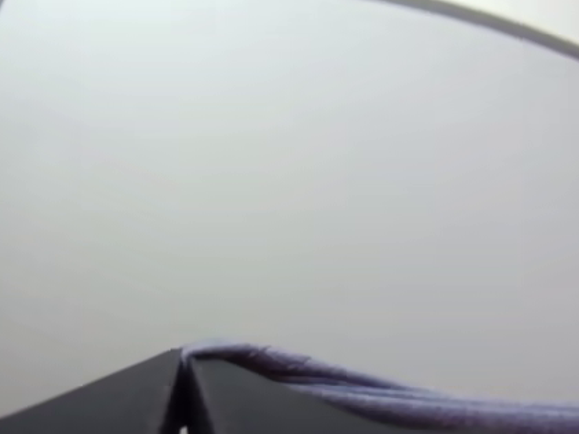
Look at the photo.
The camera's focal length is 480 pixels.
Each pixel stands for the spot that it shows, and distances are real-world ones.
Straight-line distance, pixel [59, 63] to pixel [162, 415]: 0.836 m.
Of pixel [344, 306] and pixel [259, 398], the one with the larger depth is pixel [344, 306].
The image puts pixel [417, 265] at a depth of 0.667 m.
